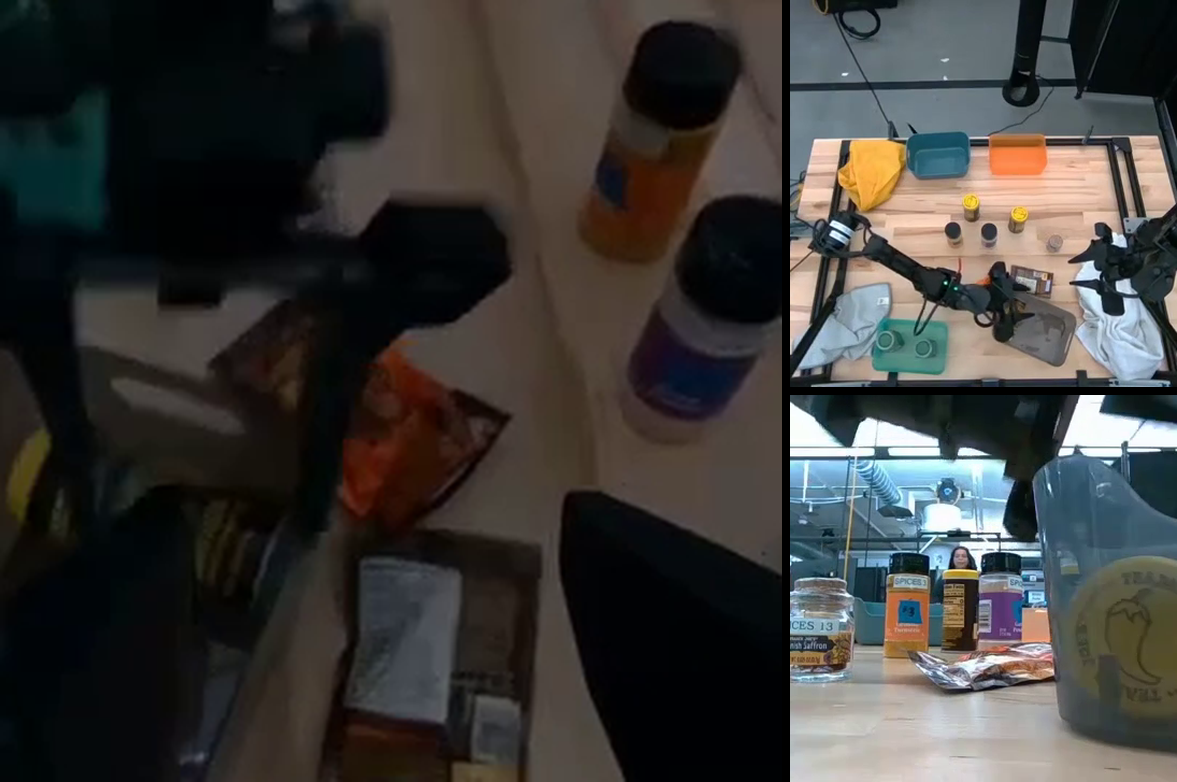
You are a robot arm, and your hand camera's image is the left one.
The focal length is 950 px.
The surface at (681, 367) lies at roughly 0.387 m from the camera.
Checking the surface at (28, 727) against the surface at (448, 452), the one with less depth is the surface at (28, 727).
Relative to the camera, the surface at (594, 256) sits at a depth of 0.486 m.
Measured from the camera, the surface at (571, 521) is 0.108 m away.
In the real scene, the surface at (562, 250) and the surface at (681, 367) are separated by 0.121 m, point to point.
